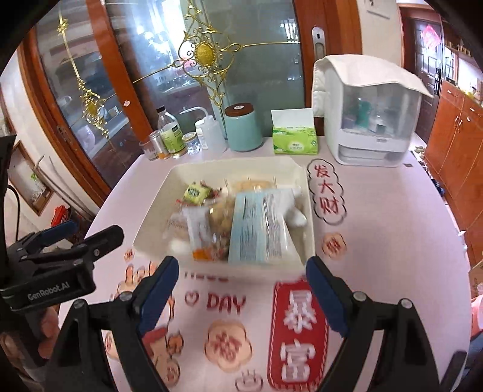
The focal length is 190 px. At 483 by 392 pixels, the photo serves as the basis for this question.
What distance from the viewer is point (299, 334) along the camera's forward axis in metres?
0.234

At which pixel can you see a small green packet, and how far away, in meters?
(196,192), 0.405 meters

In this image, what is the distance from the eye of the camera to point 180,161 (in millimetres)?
612

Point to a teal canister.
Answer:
[242,126]

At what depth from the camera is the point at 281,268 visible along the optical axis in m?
0.233

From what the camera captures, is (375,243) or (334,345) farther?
(375,243)

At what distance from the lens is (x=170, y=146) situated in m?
0.597

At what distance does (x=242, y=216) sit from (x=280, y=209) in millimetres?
72

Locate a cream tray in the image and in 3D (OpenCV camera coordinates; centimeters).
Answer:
(156, 207), at (-18.6, 0.1, 37.2)

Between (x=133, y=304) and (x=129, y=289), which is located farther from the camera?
(x=129, y=289)

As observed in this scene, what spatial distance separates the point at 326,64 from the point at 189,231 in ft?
1.622

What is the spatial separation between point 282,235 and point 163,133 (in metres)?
0.533

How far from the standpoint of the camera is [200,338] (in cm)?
25.4

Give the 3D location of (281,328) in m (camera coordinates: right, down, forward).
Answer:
(0.064, 0.195, 0.248)

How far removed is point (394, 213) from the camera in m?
0.326

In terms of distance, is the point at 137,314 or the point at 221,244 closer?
the point at 137,314

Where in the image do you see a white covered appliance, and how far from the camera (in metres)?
[368, 120], 0.343 metres

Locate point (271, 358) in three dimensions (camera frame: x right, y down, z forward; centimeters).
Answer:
(4.7, 23.8, 21.7)

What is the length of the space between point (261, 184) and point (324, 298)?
0.350m

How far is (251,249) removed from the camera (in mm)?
286

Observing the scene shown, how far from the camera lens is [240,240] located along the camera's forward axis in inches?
11.80

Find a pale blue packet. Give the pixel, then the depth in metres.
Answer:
(256, 232), 0.289 metres

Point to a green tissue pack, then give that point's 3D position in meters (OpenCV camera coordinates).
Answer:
(293, 140), at (0.146, -0.188, 0.479)
